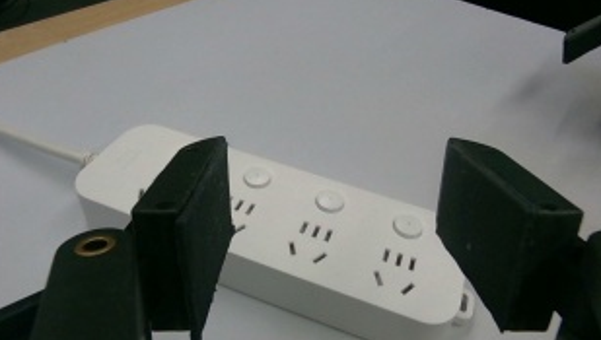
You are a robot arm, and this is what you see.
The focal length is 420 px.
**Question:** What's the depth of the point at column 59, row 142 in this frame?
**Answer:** ~11.5 inches

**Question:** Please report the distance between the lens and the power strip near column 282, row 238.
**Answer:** ~8.1 inches

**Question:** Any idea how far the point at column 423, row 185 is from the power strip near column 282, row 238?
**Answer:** ~4.9 inches

